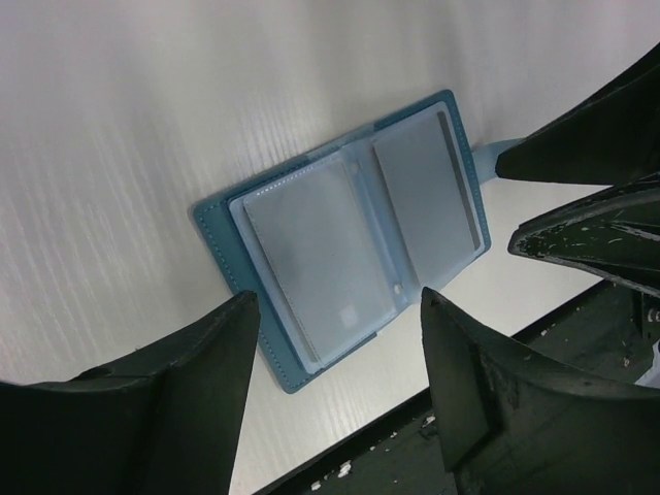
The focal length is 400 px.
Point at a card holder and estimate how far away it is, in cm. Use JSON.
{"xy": [337, 236], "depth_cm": 19.6}
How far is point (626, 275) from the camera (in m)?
0.154
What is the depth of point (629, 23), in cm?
30.6
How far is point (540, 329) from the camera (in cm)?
30.5
